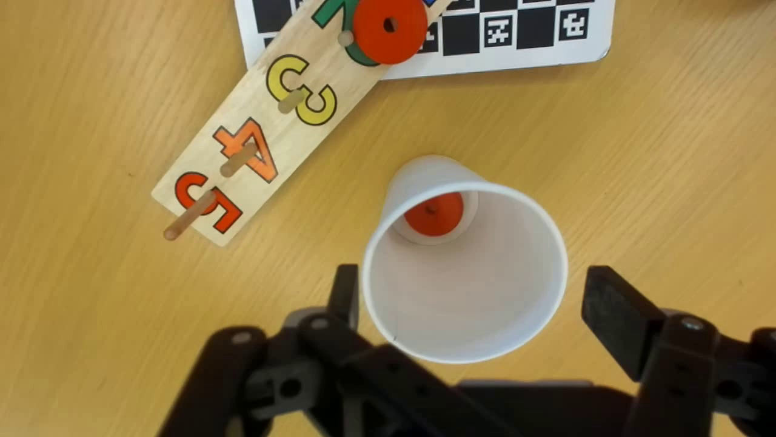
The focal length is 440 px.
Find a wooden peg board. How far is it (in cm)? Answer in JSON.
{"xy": [305, 62], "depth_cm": 23.4}
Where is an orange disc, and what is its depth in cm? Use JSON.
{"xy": [389, 20], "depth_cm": 22.1}
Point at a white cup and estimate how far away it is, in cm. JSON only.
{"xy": [464, 287], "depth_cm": 25.0}
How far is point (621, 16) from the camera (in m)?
0.255
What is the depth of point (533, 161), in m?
0.285
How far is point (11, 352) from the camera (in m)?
0.320
